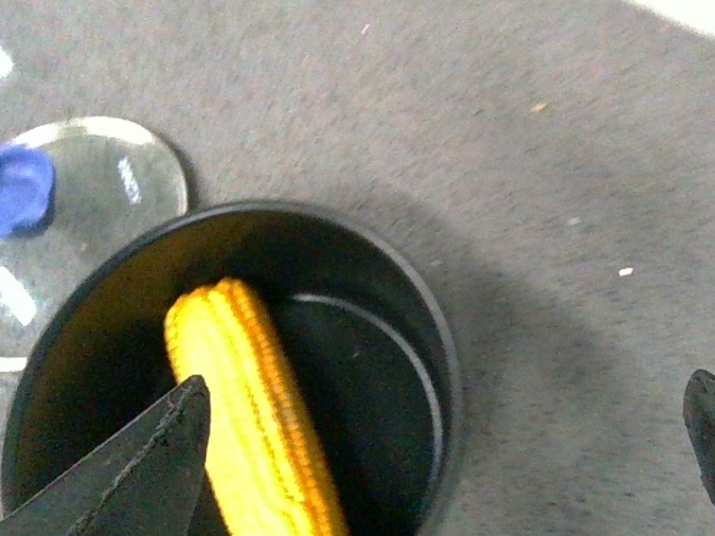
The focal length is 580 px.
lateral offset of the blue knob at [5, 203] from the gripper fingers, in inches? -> 9 in left
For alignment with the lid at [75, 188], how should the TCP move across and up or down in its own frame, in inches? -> 8 in left; 3 in down
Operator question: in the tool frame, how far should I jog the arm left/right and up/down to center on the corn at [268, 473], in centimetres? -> 6 cm left; 12 cm down
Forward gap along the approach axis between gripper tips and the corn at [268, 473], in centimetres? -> 8 cm
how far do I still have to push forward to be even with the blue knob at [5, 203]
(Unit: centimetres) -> 21 cm
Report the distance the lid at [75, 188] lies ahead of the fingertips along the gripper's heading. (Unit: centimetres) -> 26 cm
